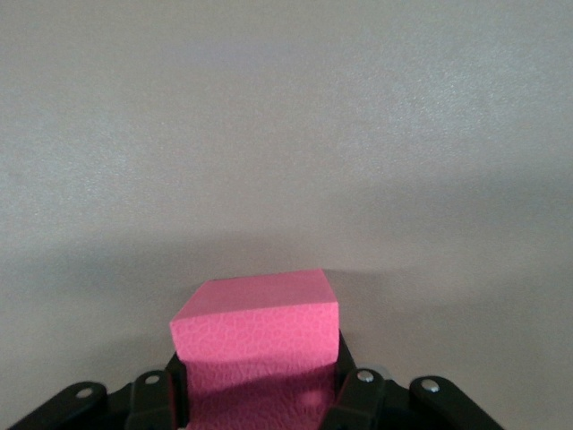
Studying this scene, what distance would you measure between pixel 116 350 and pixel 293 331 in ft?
0.41

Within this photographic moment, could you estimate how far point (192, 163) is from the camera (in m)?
0.18

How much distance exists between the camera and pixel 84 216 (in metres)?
0.18

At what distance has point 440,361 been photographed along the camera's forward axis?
0.606ft

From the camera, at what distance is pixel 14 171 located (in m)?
0.18

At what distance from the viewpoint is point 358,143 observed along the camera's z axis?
0.574ft

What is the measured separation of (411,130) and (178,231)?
0.427ft

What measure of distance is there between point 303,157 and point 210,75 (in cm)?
6.2

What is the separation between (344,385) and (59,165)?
0.17 meters

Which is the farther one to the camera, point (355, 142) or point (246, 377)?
point (355, 142)

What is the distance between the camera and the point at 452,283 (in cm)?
18.1

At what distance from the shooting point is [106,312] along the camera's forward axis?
0.614 feet

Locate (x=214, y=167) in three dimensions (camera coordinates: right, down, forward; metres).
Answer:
(-0.038, -0.025, 0.178)

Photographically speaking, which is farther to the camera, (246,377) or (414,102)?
(414,102)

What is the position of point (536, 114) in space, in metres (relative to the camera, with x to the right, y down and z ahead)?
(0.124, -0.051, 0.171)

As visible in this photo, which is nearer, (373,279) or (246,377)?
(246,377)

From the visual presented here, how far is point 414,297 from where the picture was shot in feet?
0.60

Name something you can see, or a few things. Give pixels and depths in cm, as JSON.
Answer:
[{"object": "pink block", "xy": [257, 336], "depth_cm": 11.9}]
